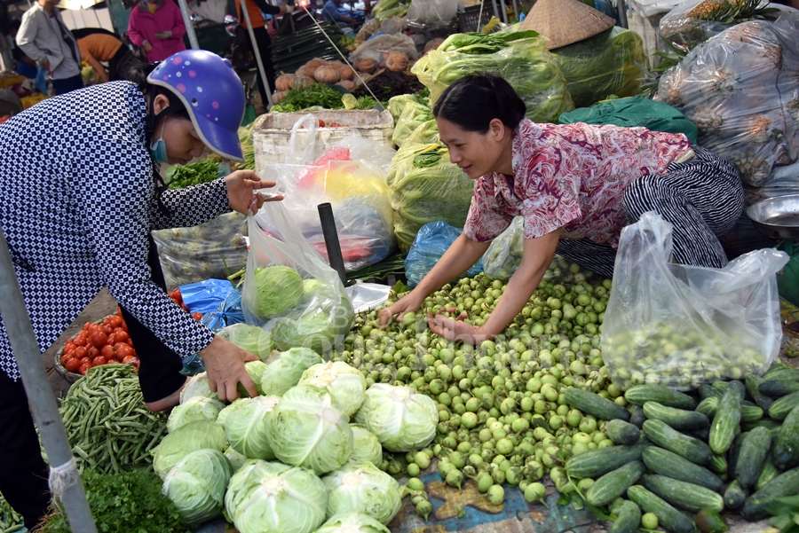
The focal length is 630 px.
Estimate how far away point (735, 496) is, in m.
1.761
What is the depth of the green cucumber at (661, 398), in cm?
206.8
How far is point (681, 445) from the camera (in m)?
1.896
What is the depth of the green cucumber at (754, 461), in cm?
180.3
